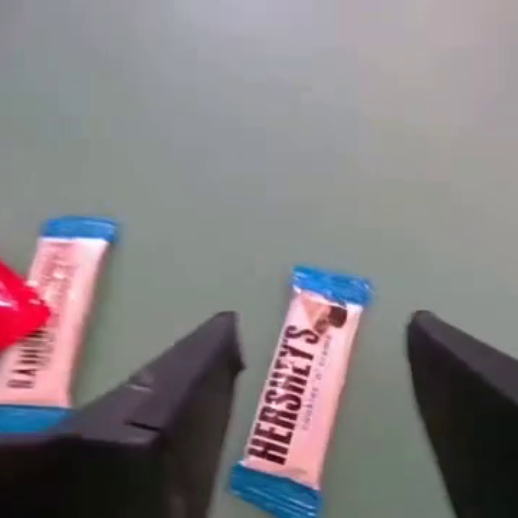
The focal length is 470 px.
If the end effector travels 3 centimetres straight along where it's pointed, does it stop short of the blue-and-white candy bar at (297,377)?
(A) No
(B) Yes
(B) Yes
